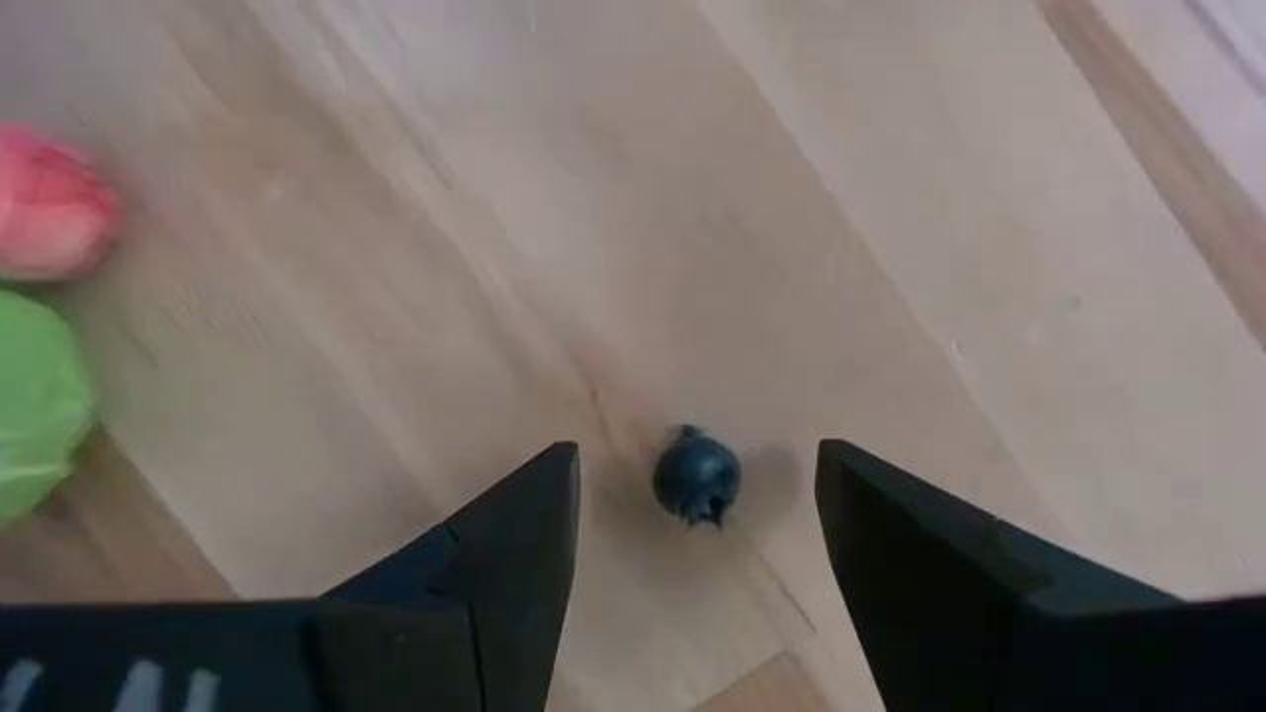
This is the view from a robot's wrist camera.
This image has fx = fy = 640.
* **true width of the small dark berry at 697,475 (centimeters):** 1.5
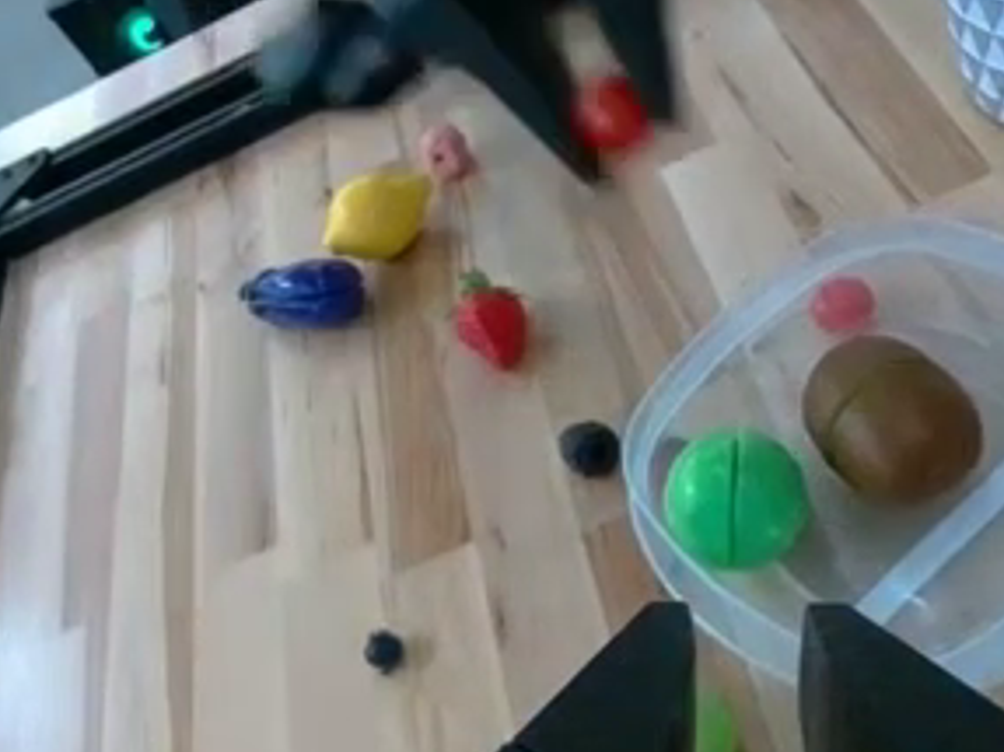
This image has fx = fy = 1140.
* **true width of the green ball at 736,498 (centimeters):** 5.0
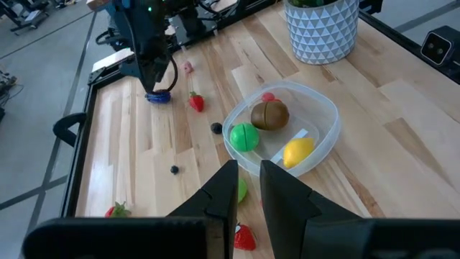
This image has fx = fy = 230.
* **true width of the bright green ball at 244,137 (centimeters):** 4.9
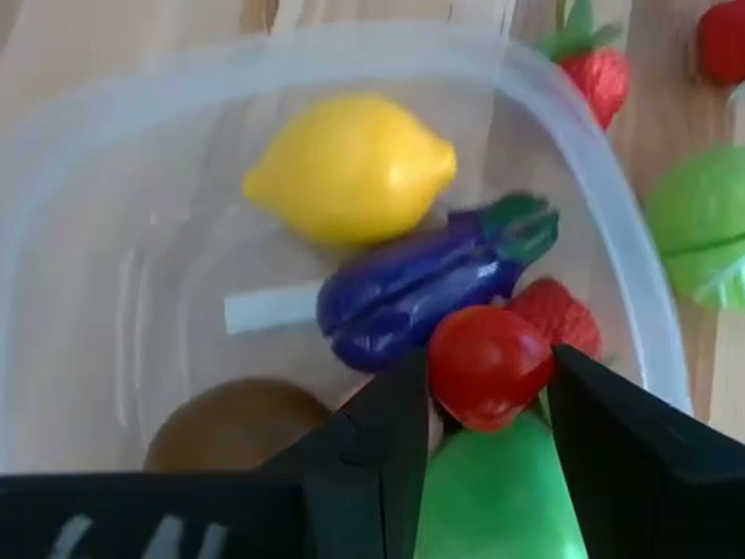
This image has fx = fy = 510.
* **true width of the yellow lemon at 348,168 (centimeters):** 4.5
